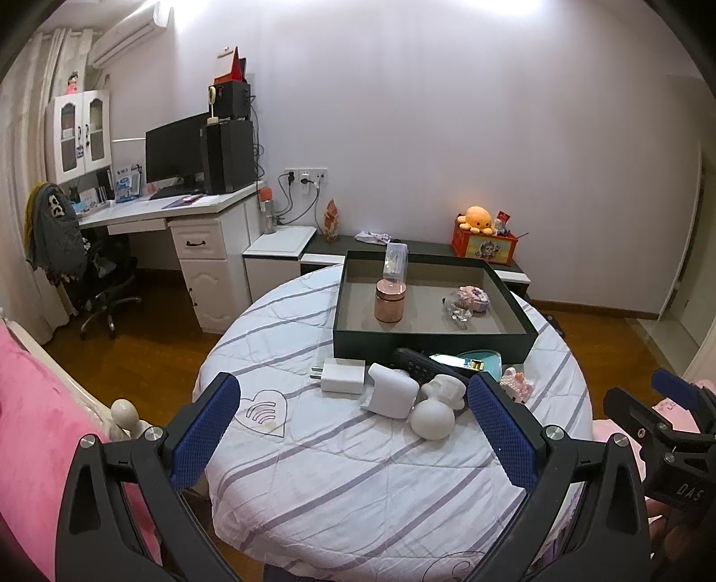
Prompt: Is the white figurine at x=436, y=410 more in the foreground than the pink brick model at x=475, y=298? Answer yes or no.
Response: Yes.

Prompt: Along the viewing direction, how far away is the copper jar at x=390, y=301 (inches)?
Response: Approx. 15.7 inches.

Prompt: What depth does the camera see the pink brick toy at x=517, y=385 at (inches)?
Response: Approx. 10.1 inches.

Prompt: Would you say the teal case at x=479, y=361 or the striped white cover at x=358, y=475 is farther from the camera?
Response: The teal case.

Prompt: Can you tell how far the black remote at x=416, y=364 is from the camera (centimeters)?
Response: Approx. 29.4 centimeters.

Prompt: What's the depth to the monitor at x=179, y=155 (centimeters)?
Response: Approx. 123.5 centimeters.

